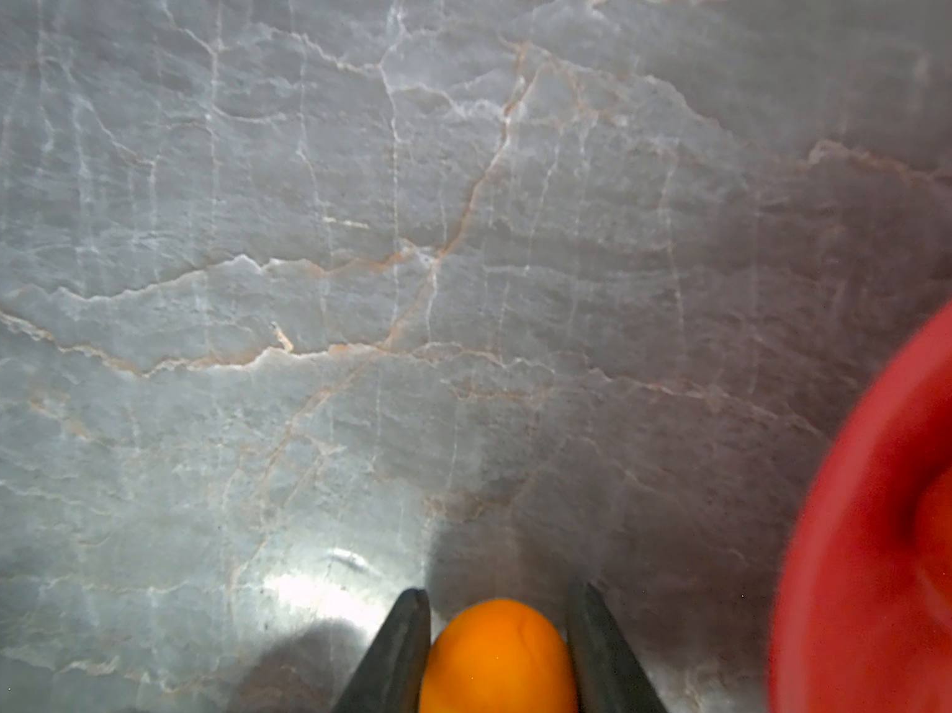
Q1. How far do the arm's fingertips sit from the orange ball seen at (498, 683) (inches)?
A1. The gap from the gripper tips to the orange ball seen at (498, 683) is around 0.6 in.

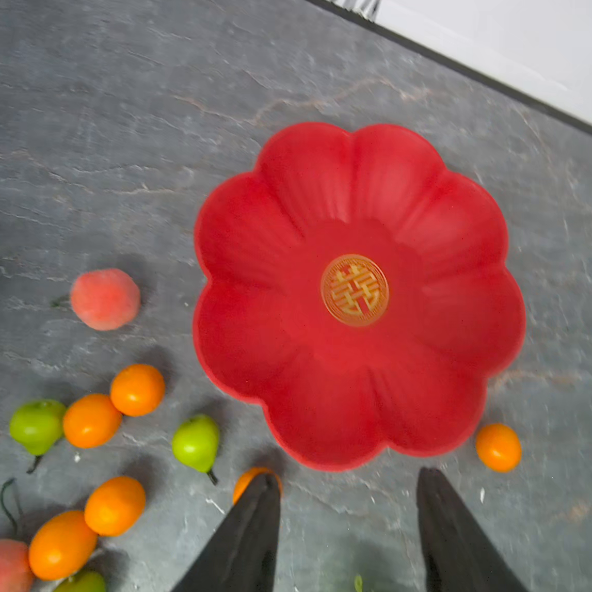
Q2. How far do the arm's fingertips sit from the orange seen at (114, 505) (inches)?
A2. The gap from the gripper tips to the orange seen at (114, 505) is around 8.1 in.

